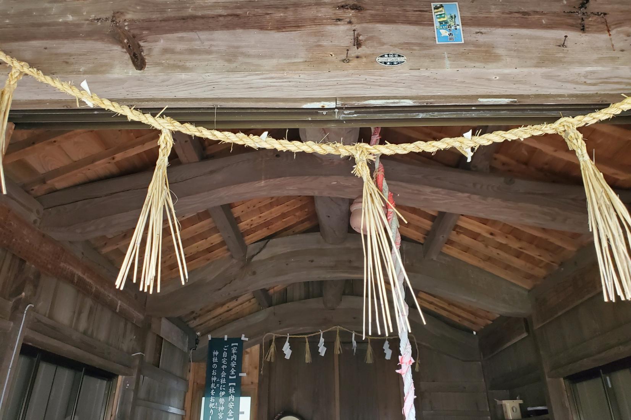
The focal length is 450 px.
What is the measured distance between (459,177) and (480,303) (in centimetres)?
161

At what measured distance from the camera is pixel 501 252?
3.77 metres

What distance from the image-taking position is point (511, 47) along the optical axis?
1.34 metres

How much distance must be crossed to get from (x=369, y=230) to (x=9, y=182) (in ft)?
7.37

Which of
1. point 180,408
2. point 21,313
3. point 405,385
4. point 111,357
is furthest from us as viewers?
point 180,408

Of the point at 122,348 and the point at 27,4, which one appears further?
the point at 122,348

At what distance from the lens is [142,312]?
13.1ft

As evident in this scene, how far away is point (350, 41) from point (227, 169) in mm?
1591

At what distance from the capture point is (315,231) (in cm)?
471

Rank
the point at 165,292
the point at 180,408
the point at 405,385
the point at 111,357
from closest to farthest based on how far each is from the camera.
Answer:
the point at 405,385, the point at 111,357, the point at 165,292, the point at 180,408

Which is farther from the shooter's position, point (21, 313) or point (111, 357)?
point (111, 357)

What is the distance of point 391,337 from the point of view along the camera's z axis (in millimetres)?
5680

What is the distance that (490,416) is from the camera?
515 centimetres

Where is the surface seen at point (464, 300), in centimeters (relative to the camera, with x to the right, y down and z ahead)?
(131, 80, 393)

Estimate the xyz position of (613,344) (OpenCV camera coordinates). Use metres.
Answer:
(1.93, 0.87, 2.90)

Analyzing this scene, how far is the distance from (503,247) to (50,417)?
3538mm

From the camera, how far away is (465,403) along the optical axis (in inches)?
210

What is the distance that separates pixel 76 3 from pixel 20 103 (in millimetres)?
351

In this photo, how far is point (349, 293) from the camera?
18.4 feet

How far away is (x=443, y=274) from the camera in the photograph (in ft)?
12.9

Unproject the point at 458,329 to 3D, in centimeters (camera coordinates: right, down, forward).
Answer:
(179, 149, 559)

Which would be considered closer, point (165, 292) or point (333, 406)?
point (165, 292)

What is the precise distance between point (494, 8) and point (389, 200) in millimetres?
677
